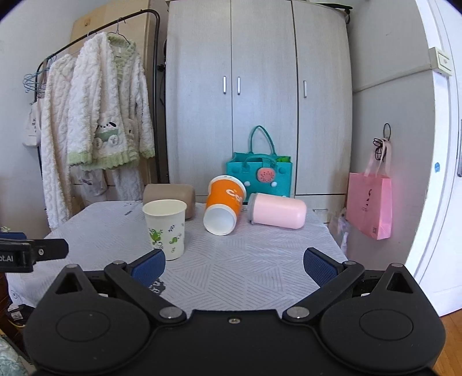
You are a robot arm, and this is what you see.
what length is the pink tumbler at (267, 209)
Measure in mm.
118 millimetres
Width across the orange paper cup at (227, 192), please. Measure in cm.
6.7 centimetres
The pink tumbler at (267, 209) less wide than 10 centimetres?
yep
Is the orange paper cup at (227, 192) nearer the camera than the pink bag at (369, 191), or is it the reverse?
the orange paper cup
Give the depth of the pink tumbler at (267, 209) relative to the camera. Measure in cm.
41.7 centimetres
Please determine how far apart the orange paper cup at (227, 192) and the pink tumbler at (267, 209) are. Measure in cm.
8.6 centimetres
